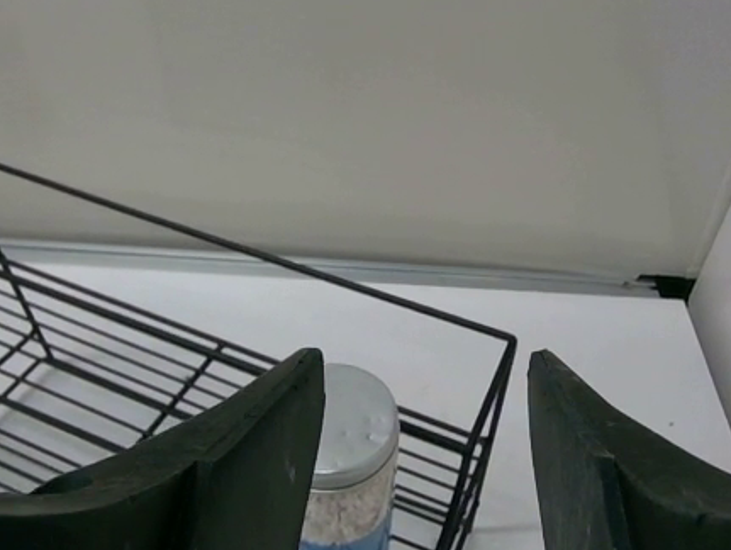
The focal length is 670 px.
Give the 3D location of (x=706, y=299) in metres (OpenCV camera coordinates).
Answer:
(0.387, 0.028, 0.714)

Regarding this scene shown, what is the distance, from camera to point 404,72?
24.24 inches

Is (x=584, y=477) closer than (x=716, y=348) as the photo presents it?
Yes

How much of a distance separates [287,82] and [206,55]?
0.247 ft

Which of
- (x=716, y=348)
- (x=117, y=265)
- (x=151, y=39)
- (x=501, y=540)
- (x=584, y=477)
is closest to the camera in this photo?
(x=584, y=477)

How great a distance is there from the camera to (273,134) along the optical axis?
2.238 feet

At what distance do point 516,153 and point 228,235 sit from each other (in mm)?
342

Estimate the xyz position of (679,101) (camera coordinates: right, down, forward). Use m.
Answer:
(0.296, -0.165, 0.598)

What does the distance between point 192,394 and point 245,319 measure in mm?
100

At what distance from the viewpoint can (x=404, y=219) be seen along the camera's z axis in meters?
0.742

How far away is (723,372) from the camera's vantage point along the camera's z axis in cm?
66.0

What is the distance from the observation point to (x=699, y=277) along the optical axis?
2.409 feet

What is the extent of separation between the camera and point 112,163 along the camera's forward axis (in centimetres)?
73.3

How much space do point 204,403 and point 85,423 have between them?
0.333ft

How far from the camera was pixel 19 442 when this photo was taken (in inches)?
24.01

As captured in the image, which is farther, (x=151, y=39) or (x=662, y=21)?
(x=151, y=39)

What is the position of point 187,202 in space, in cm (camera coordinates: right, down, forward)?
(-19.3, -7.9, 76.1)

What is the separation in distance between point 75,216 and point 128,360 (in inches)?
8.49

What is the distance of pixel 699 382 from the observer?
0.645 meters

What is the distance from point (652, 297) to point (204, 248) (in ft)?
1.730

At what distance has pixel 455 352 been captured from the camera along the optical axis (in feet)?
2.223

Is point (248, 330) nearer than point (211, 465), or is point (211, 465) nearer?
point (211, 465)

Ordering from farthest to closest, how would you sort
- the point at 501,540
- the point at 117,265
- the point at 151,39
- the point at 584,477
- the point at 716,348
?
the point at 117,265, the point at 716,348, the point at 151,39, the point at 501,540, the point at 584,477
